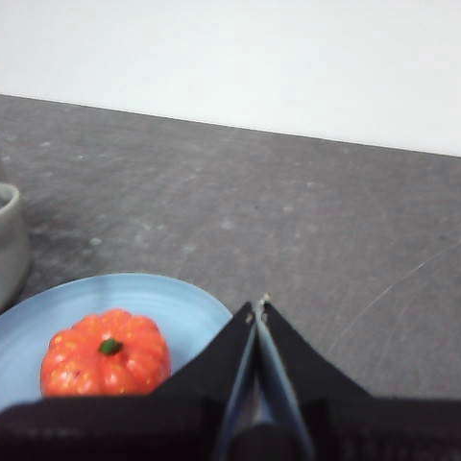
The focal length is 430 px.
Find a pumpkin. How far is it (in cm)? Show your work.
Pixel: (107, 364)
Endpoints: (47, 353), (168, 351)
Size in the image = sqrt((168 - 47)**2 + (353 - 351)**2) = 121 px
Actual size ~ 7.3 cm
Distance = focal length * actual size / size in the image = 430 * 7.3 / 121 = 25.9 cm
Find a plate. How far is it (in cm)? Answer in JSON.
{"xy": [0, 355], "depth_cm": 32.2}
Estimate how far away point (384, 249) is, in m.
0.481
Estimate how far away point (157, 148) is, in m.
0.695
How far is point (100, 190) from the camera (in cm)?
56.6
